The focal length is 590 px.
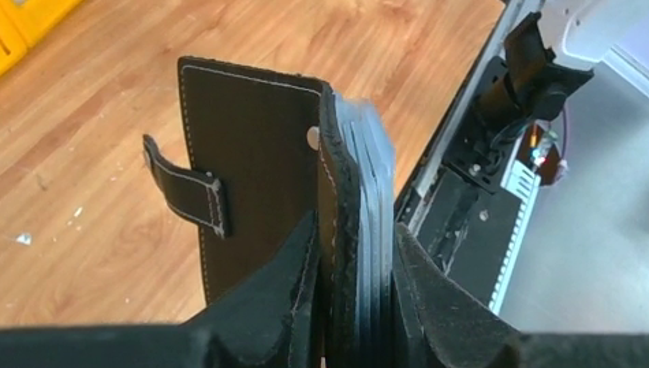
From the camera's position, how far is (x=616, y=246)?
68.1 centimetres

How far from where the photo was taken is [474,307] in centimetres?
9.0

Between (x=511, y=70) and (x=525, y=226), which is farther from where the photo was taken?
(x=525, y=226)

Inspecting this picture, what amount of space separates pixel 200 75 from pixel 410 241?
0.095 meters

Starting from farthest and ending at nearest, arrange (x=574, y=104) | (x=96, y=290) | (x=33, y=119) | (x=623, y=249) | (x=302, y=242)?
(x=574, y=104) → (x=623, y=249) → (x=33, y=119) → (x=96, y=290) → (x=302, y=242)

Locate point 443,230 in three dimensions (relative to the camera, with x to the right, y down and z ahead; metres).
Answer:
(0.120, 0.046, 0.591)

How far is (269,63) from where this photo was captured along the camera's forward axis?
0.598m

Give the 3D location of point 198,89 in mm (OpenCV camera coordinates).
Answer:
(-39, -30, 187)

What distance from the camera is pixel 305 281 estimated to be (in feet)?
0.335

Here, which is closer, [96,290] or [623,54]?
[96,290]

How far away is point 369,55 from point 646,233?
41.2cm

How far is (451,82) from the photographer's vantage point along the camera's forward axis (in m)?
0.691

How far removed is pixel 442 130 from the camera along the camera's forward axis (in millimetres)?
654

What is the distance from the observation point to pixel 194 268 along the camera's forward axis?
0.480 m

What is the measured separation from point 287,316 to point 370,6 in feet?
2.145

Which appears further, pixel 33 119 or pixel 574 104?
pixel 574 104

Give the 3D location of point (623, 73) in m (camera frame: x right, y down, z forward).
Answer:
(0.450, -0.166, 0.848)

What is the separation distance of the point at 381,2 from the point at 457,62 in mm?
118

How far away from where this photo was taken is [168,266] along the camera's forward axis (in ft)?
1.554

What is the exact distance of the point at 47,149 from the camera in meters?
0.475

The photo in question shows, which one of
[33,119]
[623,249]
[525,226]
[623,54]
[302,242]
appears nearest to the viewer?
[302,242]

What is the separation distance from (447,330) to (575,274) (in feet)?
2.033

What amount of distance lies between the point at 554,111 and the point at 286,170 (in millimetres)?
503
